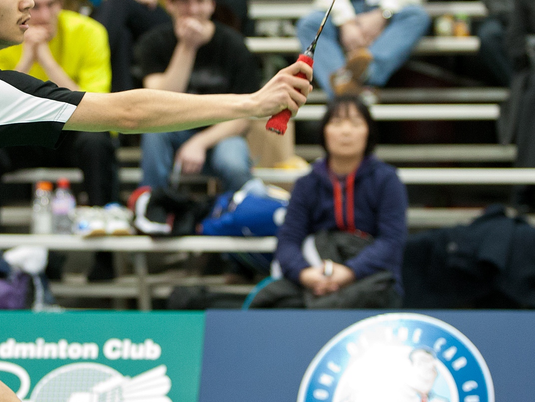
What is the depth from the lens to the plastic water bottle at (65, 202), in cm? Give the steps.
Edge pixels: (63, 178), (63, 234)
True size parallel to the image plane ≈ 29.8 cm
Size in pixels = 234 - 178 = 56 px
Focal length ≈ 1900 px
Distance = focal length × true size / size in pixels = 1900 × 29.8 / 56 = 1011.1 cm
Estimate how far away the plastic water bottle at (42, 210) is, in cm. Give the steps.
Edge pixels: (43, 180), (41, 234)
True size parallel to the image plane ≈ 28.9 cm
Size in pixels = √((43 - 41)² + (234 - 180)²) = 54 px
Distance = focal length × true size / size in pixels = 1900 × 28.9 / 54 = 1016.9 cm
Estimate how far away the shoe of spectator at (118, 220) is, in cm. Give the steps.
Edge pixels: (117, 203), (117, 235)
True size parallel to the image plane ≈ 16.3 cm
Size in pixels = 235 - 203 = 32 px
Distance = focal length × true size / size in pixels = 1900 × 16.3 / 32 = 967.8 cm
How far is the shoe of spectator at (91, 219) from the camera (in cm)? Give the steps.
Edge pixels: (74, 221), (106, 221)
True size parallel to the image plane ≈ 16.1 cm
Size in pixels = 106 - 74 = 32 px
Distance = focal length × true size / size in pixels = 1900 × 16.1 / 32 = 955.9 cm
